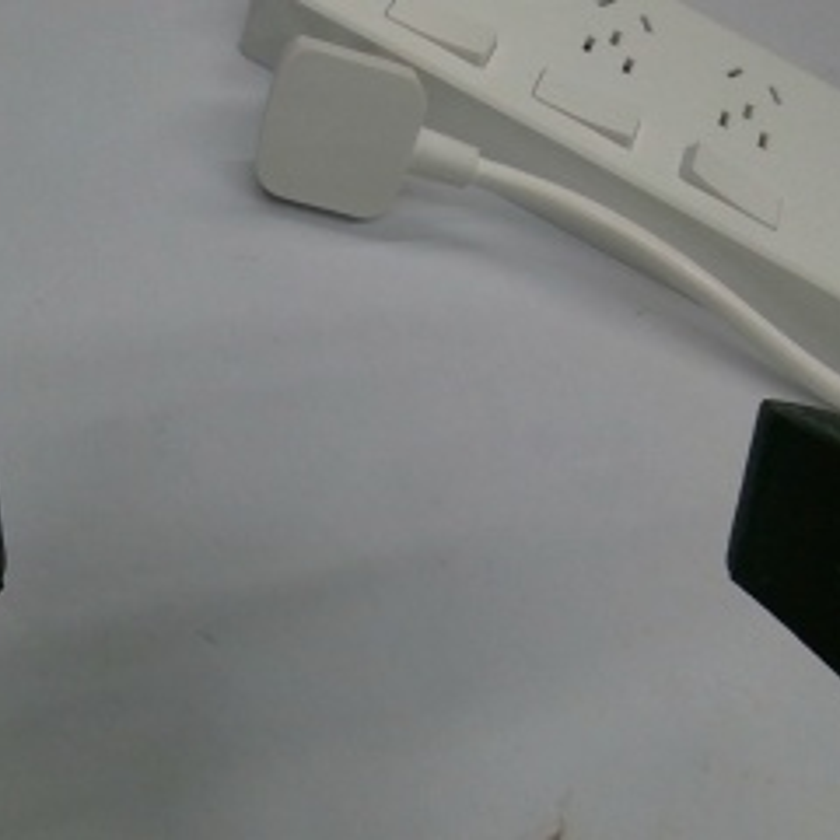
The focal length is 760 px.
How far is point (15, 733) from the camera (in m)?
0.13
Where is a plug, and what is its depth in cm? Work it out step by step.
Position in the image: (344, 141)
Endpoints: (266, 109), (475, 169)
Apparent size = sqrt((475 - 266)^2 + (169 - 109)^2) = 217 px
True size: about 5.3 cm
Distance from the camera = focal length * true size / apparent size = 760 * 5.3 / 217 = 18.6 cm
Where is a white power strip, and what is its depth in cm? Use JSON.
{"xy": [607, 96], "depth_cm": 20.4}
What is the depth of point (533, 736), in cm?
15.2
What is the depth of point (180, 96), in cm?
20.3
